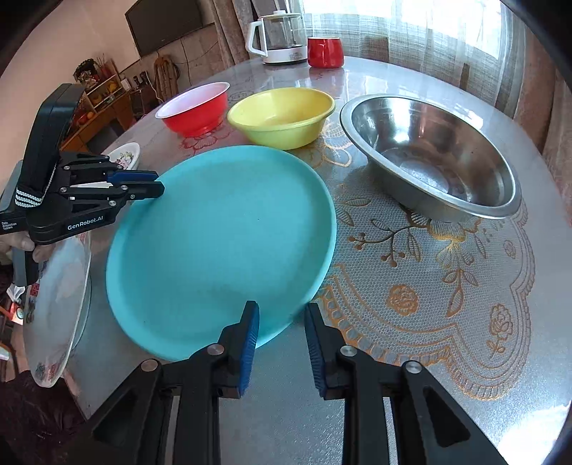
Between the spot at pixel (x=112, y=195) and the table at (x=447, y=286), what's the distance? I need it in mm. 277
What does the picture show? A robot gripper holds a turquoise bowl tilted over a table with a patterned cover, with other bowls, a red mug and a glass jug-like appliance nearby.
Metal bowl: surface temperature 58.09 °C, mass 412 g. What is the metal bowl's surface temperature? The metal bowl's surface temperature is 58.09 °C.
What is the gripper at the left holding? It is gripping the rim of a large turquoise bowl.
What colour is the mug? The mug is red.
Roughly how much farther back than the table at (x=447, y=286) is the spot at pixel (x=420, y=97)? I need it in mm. 162
